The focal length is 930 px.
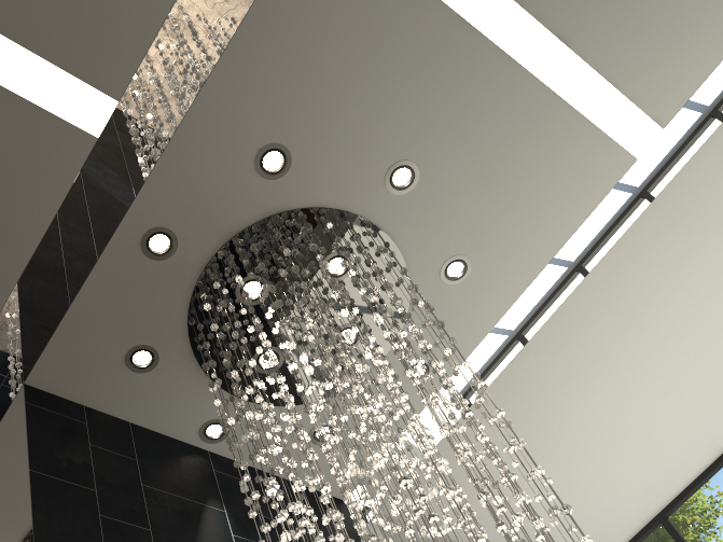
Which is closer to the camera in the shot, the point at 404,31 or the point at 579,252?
the point at 404,31

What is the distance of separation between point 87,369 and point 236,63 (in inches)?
71.9

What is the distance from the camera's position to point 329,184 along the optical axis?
16.3ft

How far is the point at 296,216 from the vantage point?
5001 millimetres

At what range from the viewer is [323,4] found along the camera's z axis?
453cm

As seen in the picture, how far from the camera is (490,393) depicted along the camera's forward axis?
6100 millimetres

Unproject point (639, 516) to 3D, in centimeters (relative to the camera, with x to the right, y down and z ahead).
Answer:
(220, 194, 729)

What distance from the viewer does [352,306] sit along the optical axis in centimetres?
505

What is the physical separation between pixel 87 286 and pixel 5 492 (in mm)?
1189

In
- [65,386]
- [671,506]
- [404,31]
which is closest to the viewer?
[404,31]

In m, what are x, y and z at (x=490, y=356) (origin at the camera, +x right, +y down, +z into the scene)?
(0.81, 0.54, 5.94)

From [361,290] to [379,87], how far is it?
993 millimetres

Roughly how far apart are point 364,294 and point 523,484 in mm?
2789

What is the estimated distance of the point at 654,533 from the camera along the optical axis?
7307mm

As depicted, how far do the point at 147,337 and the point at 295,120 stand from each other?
1418mm

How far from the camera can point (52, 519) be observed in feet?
13.7

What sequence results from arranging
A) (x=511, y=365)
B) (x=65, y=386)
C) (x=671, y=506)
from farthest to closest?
(x=671, y=506), (x=511, y=365), (x=65, y=386)

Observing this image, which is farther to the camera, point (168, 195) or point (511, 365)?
point (511, 365)

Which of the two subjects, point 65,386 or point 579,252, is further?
point 579,252

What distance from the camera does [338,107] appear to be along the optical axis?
4794 millimetres

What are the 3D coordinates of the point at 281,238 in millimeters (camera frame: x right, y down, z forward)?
(-428, -163, 5038)

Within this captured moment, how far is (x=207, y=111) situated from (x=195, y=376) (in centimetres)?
154

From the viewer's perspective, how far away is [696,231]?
5936 millimetres
